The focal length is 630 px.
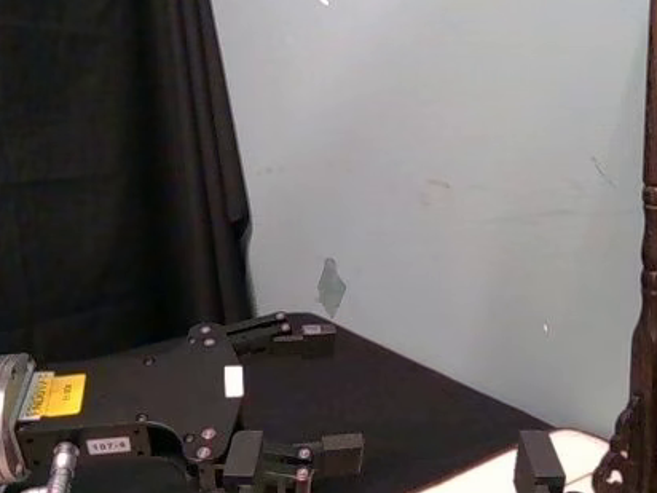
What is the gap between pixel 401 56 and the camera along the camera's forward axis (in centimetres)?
58.6

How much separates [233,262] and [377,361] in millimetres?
389

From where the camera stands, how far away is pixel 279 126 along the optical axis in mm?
821

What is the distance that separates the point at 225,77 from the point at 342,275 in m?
0.38

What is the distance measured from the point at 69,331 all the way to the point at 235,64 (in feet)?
1.46

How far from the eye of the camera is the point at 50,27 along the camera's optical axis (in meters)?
0.84

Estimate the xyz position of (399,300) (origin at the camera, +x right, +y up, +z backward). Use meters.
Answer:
(0.076, -0.057, -0.661)

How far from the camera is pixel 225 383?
0.29 meters

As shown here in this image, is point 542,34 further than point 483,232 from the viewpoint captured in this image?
No

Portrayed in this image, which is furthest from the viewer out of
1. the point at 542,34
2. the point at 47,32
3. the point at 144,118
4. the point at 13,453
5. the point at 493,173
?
the point at 144,118

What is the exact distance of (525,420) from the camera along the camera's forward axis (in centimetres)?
49.3

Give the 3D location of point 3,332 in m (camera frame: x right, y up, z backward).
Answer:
(-0.431, -0.115, -0.854)

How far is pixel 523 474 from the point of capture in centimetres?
15.0

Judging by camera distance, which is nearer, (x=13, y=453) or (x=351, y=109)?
(x=13, y=453)

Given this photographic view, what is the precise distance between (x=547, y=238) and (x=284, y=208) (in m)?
0.45

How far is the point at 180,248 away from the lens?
0.95 m

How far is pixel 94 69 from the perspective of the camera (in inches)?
34.50

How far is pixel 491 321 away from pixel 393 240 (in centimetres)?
15.2

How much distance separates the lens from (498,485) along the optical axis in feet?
1.35

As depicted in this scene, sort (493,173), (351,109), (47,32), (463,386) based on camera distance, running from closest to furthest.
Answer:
(493,173), (463,386), (351,109), (47,32)

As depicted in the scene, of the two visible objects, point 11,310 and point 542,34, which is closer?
point 542,34

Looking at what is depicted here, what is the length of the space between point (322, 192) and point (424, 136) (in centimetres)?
20.7

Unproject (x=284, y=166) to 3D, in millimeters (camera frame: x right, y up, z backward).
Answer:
(-57, 105, -833)
